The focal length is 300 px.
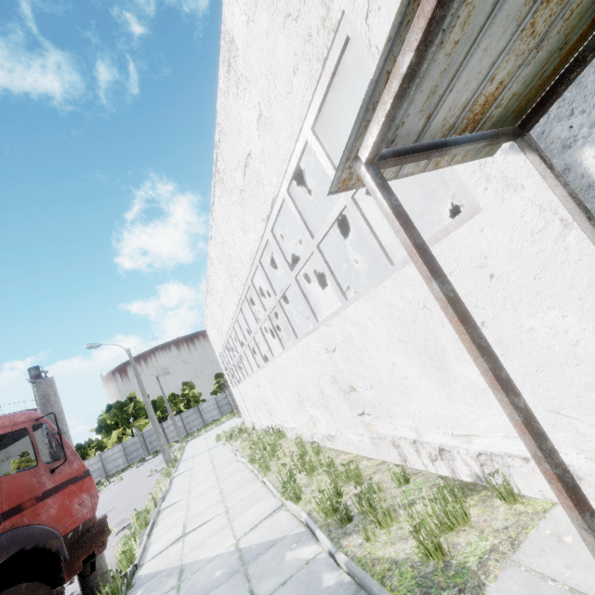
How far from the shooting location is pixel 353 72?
20.1ft

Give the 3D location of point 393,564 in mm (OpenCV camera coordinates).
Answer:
(1000, 2778, 3092)

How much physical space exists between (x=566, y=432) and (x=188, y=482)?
13.5 meters

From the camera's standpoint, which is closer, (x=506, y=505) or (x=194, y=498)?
(x=506, y=505)

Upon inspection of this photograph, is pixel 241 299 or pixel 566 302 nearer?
pixel 566 302

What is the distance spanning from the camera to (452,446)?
382 cm

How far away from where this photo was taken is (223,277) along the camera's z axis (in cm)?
1153

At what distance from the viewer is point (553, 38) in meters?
1.49

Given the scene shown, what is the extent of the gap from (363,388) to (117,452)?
2067 inches

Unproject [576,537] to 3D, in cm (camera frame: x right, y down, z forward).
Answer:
(229, 197, 244)

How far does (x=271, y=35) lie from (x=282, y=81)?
22.5 inches

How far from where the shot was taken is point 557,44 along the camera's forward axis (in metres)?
1.54

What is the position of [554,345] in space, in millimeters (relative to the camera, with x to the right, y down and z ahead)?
(2076, 387, 2402)

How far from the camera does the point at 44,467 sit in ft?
17.1

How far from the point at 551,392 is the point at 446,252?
59.0 inches

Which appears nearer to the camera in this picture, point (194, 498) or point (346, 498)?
point (346, 498)

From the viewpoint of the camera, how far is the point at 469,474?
373cm

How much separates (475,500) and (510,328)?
2177 millimetres

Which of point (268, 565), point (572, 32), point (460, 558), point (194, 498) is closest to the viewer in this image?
point (572, 32)

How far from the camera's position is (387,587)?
9.43ft

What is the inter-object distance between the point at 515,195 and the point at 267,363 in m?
9.12

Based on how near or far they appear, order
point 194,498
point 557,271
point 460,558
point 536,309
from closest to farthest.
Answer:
point 557,271 < point 536,309 < point 460,558 < point 194,498

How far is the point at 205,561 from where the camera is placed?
5.11m
